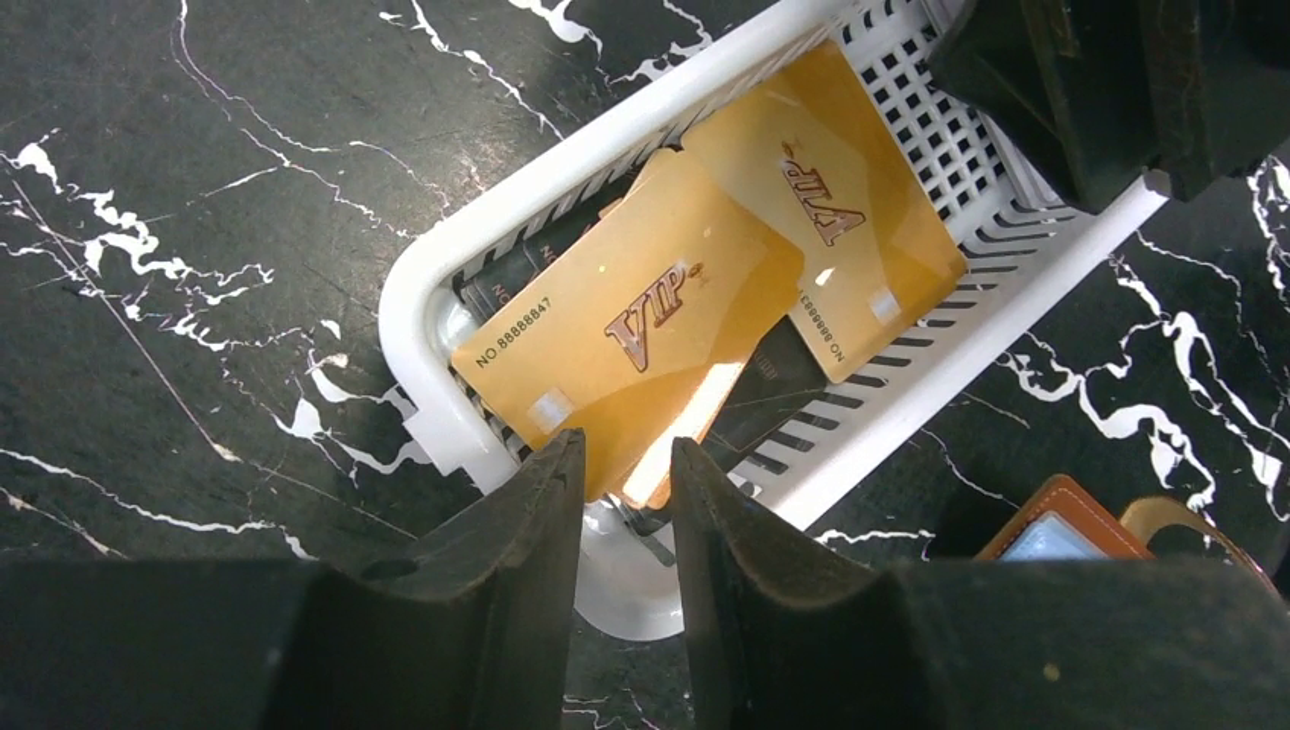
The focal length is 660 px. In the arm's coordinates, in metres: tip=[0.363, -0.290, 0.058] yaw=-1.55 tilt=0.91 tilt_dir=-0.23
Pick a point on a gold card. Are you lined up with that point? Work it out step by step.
Gold card: pixel (610, 353)
Where the gripper would land if lowered vertically: (594, 437)
Offset right in the image ≈ 0.004 m
Offset up in the image ≈ 0.022 m
Image right, in the arm's axes = (cos(yaw), sin(yaw)) = (cos(-1.55), sin(-1.55)) = (0.021, -1.000)
Image up, in the arm's axes = (-sin(yaw), cos(yaw)) = (1.000, 0.021)
Move = offset right · image right + offset up · image up = 0.004 · (0.021, -1.000) + 0.022 · (1.000, 0.021) = (0.022, -0.004) m
New position = tip + move = (0.363, -0.290) + (0.022, -0.004) = (0.385, -0.294) m
Length of the move = √(0.022² + (-0.004)²) = 0.022 m
Lined up (within 0.02 m)? 0.022 ≥ 0.02, so no
